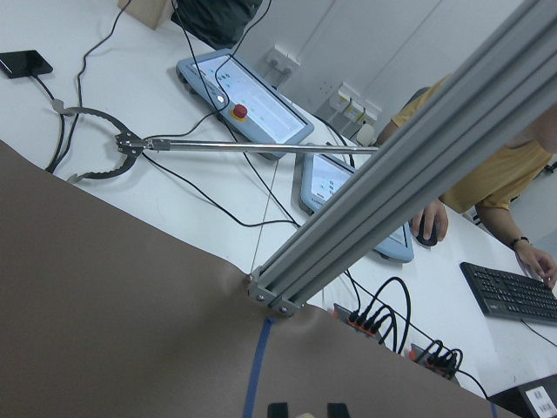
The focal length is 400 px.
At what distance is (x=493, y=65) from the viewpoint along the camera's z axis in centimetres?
29.0

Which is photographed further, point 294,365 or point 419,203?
point 294,365

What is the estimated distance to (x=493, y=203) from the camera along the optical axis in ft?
4.683

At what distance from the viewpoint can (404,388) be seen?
0.537 metres

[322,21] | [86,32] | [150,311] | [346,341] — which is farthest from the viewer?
[322,21]

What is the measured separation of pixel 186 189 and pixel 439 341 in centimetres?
50.6

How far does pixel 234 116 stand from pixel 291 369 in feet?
1.806

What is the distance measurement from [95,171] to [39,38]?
31.1 centimetres

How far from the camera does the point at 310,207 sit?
2.659 feet

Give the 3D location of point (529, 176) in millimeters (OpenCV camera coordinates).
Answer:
(825, -113, 1324)

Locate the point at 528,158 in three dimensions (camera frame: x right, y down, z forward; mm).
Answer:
(769, -162, 1238)

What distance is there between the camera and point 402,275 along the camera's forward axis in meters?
0.889

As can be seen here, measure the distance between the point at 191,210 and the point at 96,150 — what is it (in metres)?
0.174

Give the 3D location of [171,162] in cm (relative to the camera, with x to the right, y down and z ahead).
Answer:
(-18.7, -8.5, 71.0)

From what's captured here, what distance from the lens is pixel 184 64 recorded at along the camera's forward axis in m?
0.865

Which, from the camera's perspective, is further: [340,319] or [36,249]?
[340,319]

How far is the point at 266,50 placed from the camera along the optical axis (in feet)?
7.333

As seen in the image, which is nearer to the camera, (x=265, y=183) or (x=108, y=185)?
(x=108, y=185)

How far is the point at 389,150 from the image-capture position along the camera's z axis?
34.7cm

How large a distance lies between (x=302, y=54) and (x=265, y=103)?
4.667ft

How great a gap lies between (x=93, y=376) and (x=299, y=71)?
217.4 centimetres

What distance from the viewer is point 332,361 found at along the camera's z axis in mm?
498

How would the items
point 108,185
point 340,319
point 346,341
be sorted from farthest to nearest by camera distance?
point 340,319 → point 108,185 → point 346,341
